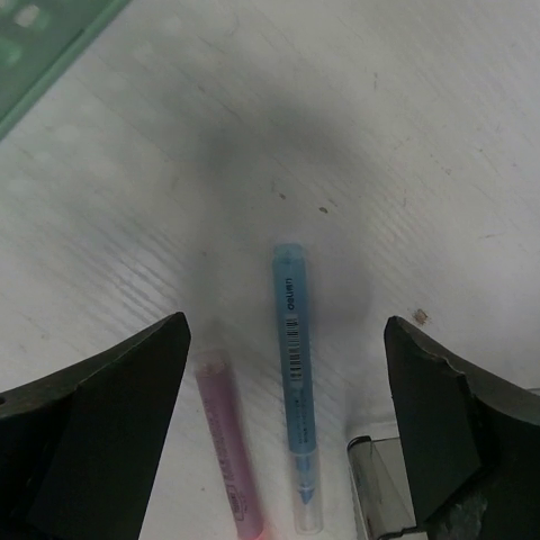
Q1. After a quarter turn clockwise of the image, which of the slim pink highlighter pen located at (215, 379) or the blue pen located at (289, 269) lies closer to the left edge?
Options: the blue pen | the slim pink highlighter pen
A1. the slim pink highlighter pen

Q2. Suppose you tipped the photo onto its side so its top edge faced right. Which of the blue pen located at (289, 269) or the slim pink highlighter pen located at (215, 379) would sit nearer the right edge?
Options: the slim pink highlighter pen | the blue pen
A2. the blue pen

